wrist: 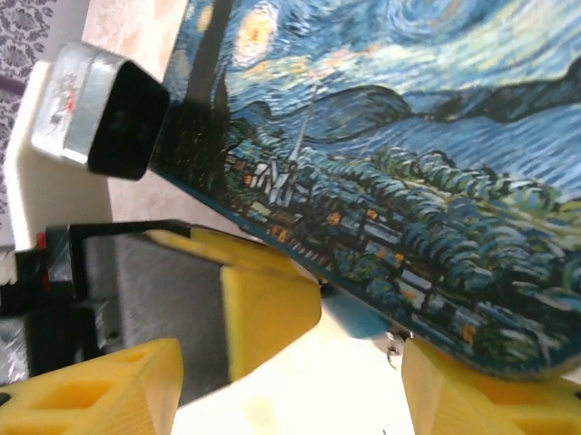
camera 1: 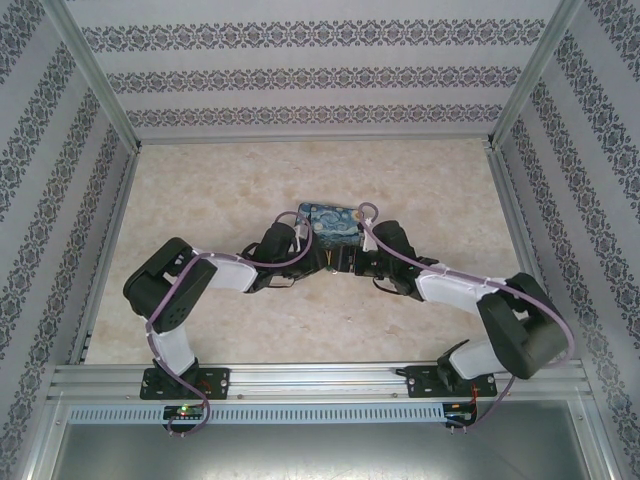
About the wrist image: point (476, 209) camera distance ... 7 cm
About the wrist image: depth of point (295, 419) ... 18 cm
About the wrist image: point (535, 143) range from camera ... 7 cm
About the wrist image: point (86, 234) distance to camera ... 12 cm
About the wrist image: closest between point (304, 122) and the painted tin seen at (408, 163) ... the painted tin seen at (408, 163)
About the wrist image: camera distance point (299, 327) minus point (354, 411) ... -4 cm
